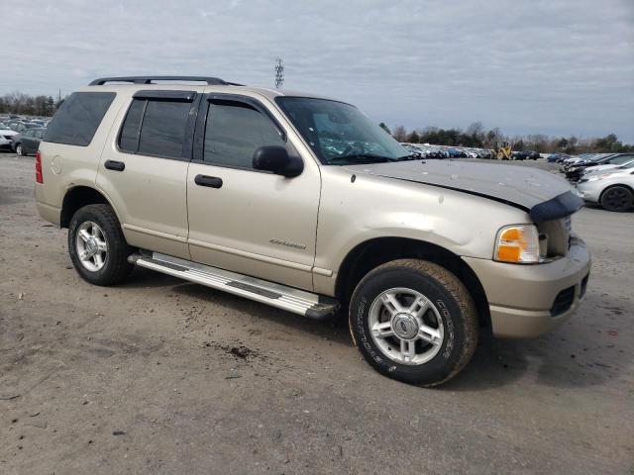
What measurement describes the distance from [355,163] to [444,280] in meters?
1.24

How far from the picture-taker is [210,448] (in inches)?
106

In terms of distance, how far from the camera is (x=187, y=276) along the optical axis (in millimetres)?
4402

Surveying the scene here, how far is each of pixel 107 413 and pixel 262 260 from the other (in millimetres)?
1514

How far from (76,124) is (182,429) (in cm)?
367

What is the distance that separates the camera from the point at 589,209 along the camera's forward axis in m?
13.9

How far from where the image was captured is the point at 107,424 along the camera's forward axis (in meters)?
2.88

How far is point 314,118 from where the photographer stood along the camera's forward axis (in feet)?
13.8

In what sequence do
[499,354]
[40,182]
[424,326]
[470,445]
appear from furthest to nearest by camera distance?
1. [40,182]
2. [499,354]
3. [424,326]
4. [470,445]

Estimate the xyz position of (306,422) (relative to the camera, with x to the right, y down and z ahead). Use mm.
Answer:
(-59, 1048, 2980)

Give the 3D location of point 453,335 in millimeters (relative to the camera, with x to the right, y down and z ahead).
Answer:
(837, 606, 3229)

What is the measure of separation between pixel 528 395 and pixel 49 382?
3055 mm

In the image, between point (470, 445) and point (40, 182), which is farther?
point (40, 182)

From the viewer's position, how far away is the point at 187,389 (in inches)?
129

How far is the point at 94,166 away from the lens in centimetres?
498

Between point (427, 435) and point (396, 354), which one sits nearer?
point (427, 435)

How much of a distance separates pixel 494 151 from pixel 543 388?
81.3 metres

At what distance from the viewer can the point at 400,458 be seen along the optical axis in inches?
105

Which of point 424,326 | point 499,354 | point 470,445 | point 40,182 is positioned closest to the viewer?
point 470,445

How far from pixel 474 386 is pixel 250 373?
1498 millimetres

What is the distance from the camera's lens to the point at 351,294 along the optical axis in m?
3.98

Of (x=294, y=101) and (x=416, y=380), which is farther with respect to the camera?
(x=294, y=101)

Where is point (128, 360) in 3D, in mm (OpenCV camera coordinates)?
(-1314, 859, 3658)
